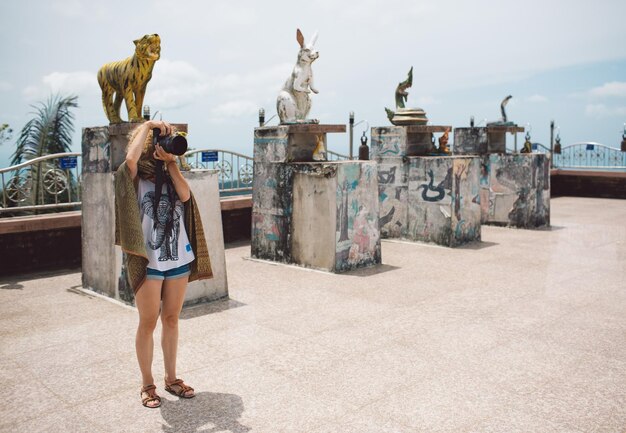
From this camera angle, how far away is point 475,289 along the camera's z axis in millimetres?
7148

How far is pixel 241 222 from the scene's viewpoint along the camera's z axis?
10.8 meters

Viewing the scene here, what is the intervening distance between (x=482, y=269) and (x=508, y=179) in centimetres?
418

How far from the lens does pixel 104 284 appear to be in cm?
689

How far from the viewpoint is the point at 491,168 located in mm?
12062

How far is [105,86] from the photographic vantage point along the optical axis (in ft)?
22.3

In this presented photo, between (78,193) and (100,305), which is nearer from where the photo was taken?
(100,305)

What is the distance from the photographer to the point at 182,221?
4.16 meters

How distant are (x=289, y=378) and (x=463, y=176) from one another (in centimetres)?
619

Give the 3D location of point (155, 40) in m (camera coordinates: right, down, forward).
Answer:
(-1.53, -1.71, 6.27)

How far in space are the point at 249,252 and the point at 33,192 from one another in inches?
122

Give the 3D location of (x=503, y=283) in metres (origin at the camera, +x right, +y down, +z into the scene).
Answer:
(2.20, 0.77, 7.43)

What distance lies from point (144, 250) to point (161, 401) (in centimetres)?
104

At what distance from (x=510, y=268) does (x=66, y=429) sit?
19.7 feet

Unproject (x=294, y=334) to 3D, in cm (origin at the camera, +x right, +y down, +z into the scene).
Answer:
(-16, 102, 556)

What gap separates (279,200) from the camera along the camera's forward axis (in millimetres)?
8570

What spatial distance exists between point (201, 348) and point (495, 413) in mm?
2376

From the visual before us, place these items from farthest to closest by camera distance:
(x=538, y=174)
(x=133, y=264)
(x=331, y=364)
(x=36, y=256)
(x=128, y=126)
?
1. (x=538, y=174)
2. (x=36, y=256)
3. (x=128, y=126)
4. (x=331, y=364)
5. (x=133, y=264)

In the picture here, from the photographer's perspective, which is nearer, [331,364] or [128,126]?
[331,364]

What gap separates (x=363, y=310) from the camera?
20.8ft

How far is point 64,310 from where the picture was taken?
21.1 feet

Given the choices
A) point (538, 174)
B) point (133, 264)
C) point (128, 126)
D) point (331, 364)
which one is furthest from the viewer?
point (538, 174)

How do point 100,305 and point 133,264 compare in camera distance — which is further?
point 100,305
